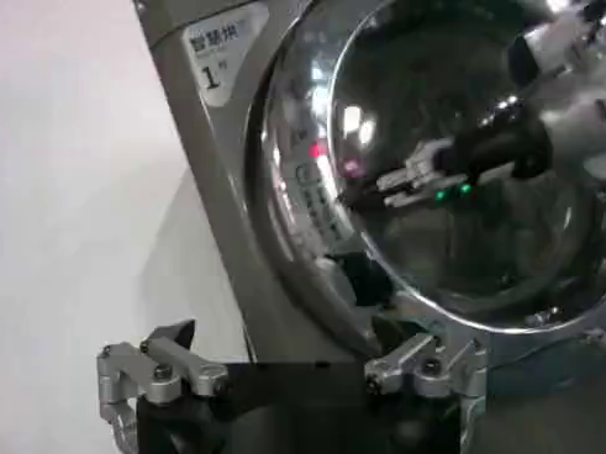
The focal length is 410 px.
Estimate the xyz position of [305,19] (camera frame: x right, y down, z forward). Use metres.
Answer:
(0.002, -0.255, 0.499)

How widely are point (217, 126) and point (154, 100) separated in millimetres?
973

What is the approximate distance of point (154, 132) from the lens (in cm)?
130.8

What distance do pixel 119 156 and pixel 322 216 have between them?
3.465 feet

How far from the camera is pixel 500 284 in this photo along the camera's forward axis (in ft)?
1.739

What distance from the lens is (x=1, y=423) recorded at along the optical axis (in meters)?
1.099

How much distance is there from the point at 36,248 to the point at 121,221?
275 millimetres

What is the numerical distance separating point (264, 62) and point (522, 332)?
43.7 cm

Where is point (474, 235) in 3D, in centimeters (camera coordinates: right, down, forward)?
(21.7, 1.0, 54.1)

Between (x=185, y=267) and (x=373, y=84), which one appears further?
(x=185, y=267)

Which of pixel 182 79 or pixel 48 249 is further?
pixel 48 249

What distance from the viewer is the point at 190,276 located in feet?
4.066

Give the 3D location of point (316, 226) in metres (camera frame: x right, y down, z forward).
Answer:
(0.014, -0.001, 0.454)

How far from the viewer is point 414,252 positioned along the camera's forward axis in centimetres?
53.0

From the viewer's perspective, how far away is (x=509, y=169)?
439 mm

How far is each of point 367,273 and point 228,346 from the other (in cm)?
87.8

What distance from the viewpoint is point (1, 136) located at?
1.240m

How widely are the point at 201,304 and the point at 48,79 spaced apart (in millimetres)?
920

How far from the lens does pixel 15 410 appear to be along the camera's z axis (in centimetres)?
110.9

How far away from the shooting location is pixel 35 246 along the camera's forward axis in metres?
1.194
